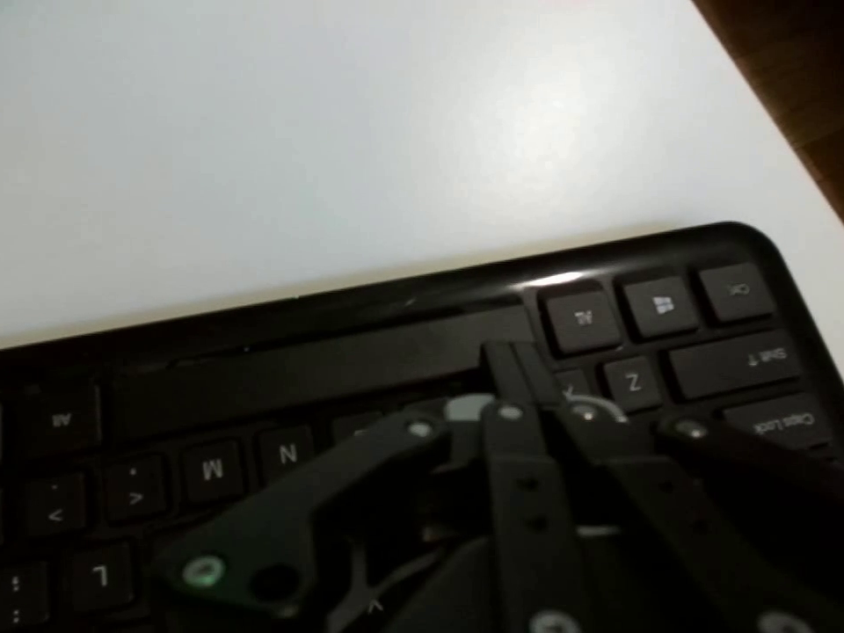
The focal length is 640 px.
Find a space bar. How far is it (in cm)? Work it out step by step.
Location: (213, 392)
Edges: (113, 412), (530, 327)
Size in pixels = √((530 - 113)² + (412 - 327)²) = 426 px
True size ≈ 11.2 cm
Distance = focal length · true size / size in pixels = 640 · 11.2 / 426 = 16.8 cm
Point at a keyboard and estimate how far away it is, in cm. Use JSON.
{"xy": [25, 462], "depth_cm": 16.0}
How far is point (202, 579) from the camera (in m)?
0.083
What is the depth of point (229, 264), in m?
0.196
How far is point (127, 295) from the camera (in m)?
0.191
